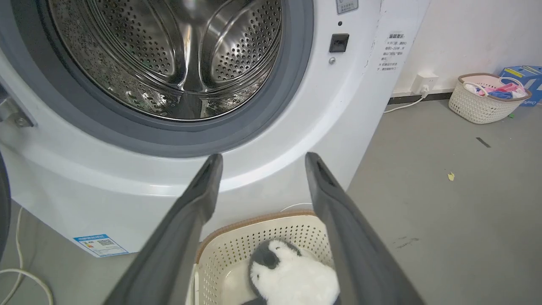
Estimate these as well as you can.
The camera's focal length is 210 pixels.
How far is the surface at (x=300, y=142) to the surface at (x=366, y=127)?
It's about 112 mm.

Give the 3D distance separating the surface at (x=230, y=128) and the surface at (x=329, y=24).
Roughly 206 mm in a straight line.

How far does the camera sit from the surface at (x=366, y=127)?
The camera is 338 mm from the surface at (x=366, y=127).

